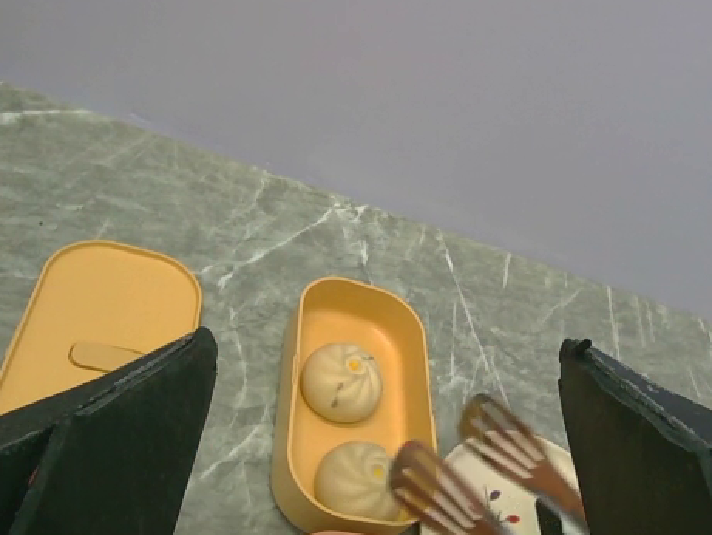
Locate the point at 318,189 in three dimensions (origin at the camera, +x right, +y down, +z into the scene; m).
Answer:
(-0.036, -0.078, 0.612)

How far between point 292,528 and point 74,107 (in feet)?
1.314

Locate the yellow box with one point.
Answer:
[303, 429]

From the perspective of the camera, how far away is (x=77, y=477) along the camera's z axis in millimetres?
93

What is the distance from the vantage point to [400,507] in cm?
37.3

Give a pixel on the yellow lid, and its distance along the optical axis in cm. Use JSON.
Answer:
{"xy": [87, 313], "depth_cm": 40.8}

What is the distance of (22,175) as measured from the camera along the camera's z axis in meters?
0.471

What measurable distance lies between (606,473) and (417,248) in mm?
508

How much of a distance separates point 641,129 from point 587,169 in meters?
0.064

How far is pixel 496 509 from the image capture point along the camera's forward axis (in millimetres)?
430

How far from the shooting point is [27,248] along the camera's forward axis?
1.411 feet

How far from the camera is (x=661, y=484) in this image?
84 mm

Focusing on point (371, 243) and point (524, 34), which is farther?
point (371, 243)

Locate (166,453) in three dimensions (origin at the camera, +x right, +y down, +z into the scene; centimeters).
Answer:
(-3.8, 3.7, 12.3)

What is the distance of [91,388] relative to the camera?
0.109 metres

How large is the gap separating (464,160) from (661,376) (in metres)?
0.328

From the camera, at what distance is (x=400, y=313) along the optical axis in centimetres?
48.4

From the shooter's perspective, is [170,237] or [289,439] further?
[170,237]
